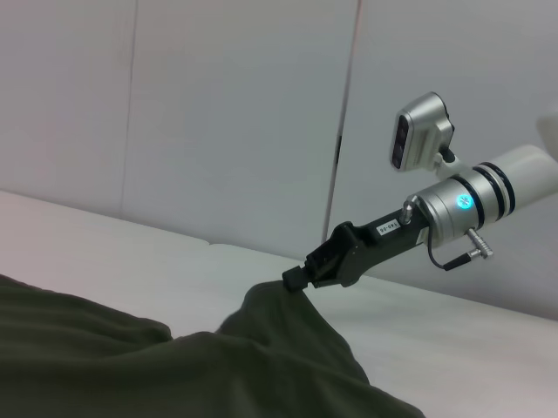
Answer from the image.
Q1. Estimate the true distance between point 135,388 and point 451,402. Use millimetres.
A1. 258 millimetres.

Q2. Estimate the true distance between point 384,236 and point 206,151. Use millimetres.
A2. 458 millimetres.

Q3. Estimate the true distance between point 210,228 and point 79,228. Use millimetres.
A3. 212 millimetres.

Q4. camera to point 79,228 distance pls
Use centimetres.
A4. 86.4 centimetres.

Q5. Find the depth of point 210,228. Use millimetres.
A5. 924 millimetres.

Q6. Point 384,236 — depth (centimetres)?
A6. 53.0 centimetres.

